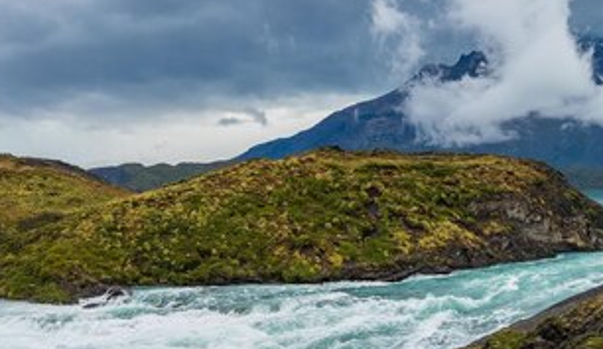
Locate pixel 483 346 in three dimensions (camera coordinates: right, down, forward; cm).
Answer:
(1209, 1137, 5810)

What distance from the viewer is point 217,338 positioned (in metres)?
77.0

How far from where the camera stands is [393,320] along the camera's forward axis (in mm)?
79833

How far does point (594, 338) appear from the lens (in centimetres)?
4685

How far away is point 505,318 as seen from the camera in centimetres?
7515

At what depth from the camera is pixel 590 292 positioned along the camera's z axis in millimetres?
68601

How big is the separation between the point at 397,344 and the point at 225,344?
14.7 metres

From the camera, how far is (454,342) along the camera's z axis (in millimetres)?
68850

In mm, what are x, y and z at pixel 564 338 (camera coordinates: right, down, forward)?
(15084, 9376, 50154)

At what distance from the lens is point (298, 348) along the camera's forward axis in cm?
7207

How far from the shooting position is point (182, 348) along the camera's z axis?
7400 centimetres

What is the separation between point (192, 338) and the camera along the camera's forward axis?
77494mm

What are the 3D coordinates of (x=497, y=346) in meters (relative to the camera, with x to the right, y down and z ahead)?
(12.58, 11.00, 56.18)
